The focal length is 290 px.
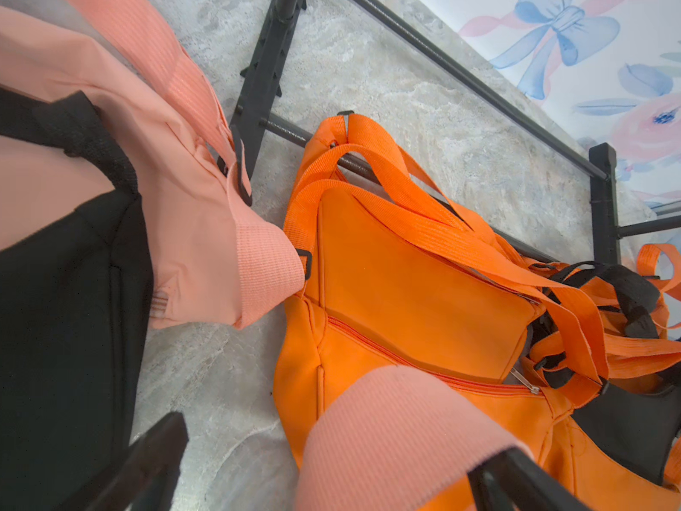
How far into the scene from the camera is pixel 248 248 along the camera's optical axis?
15.1 cm

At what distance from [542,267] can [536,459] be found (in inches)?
7.86

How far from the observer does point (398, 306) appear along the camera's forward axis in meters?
0.27

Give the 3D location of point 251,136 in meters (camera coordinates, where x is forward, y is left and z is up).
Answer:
(0.223, 0.070, 0.087)

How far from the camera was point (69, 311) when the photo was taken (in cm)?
13.4

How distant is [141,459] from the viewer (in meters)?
0.07

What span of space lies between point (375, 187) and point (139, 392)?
0.826ft

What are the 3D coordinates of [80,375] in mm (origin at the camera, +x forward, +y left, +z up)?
(138, 133, -58)

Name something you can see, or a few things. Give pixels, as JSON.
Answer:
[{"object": "pink strap", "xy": [386, 425]}]

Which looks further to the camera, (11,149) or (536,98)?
(536,98)

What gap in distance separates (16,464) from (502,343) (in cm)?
37.7

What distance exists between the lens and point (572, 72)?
45.8cm

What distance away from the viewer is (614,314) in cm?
40.2

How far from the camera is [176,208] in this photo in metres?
0.18

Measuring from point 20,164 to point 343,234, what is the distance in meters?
0.21

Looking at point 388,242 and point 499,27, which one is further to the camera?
point 499,27

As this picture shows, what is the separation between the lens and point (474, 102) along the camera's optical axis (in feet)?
1.30
